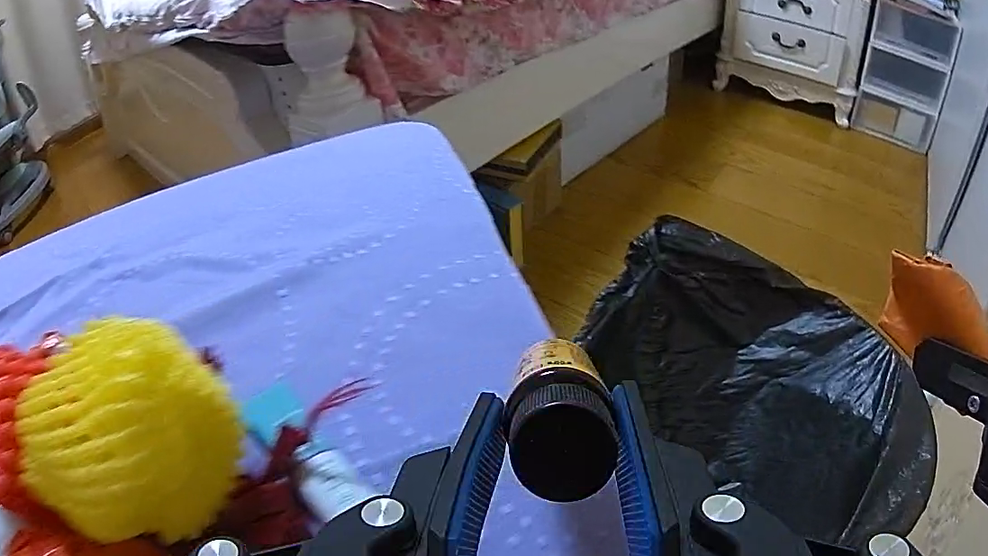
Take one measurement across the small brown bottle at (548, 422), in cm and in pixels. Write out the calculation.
Actual span ~ 2.0 cm
Opposite edges: (506, 432), (611, 409)
Span in the image = sqrt((611 - 506)**2 + (432 - 409)**2) = 107 px
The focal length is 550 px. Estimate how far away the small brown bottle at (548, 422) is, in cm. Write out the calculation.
Distance from the camera = focal length * actual span / span in the image = 550 * 2.0 / 107 = 10.3 cm
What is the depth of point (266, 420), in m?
0.180
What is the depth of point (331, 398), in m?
0.188
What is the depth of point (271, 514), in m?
0.136
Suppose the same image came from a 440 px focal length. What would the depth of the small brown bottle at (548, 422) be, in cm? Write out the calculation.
Distance from the camera = focal length * actual span / span in the image = 440 * 2.0 / 107 = 8.2 cm
